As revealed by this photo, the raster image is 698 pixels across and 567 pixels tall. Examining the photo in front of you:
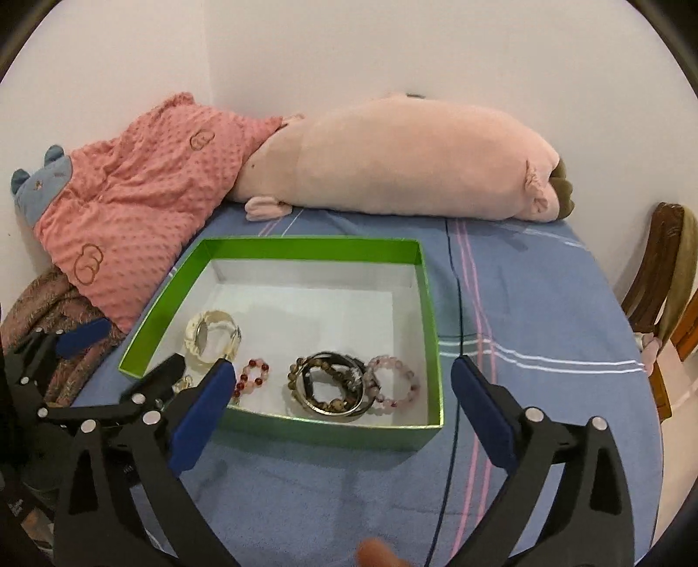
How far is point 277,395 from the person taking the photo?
0.236 m

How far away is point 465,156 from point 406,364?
13.07 inches

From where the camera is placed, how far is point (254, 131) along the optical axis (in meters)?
0.475

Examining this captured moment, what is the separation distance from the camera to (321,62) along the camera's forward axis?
481 mm

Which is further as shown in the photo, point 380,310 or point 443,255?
point 443,255

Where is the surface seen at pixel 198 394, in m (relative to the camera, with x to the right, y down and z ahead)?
(-0.050, 0.038, 0.077)

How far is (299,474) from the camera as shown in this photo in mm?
180

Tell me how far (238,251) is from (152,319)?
0.140 m

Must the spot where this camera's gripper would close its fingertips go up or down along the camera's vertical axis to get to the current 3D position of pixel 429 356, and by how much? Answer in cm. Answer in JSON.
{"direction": "down", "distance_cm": 2.1}

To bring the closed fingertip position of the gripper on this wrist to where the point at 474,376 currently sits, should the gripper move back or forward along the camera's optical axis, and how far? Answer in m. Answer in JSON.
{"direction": "back", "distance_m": 0.039}

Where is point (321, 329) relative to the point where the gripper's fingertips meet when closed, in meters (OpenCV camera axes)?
(-0.027, 0.012, 0.165)

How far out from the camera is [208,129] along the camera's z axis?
1.410 ft

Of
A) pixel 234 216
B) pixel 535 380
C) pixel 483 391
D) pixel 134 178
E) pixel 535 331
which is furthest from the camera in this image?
pixel 234 216

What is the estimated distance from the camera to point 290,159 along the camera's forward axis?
0.445m

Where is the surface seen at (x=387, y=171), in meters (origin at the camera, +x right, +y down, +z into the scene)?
(0.067, -0.180, 0.395)

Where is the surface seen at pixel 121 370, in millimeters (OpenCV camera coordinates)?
(-201, 77, 170)

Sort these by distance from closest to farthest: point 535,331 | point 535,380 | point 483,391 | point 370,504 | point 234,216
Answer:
point 483,391, point 370,504, point 535,380, point 535,331, point 234,216

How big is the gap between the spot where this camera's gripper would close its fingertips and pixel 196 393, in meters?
0.074

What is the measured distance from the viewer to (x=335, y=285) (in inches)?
13.27

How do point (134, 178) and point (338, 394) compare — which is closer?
point (338, 394)

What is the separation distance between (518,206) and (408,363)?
1.168 feet

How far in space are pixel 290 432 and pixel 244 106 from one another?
0.765 m

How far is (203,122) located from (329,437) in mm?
586

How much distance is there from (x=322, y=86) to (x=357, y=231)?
1.366 ft

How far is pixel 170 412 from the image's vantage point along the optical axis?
6.6cm

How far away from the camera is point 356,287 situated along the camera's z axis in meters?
0.334

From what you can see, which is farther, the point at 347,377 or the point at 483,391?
the point at 347,377
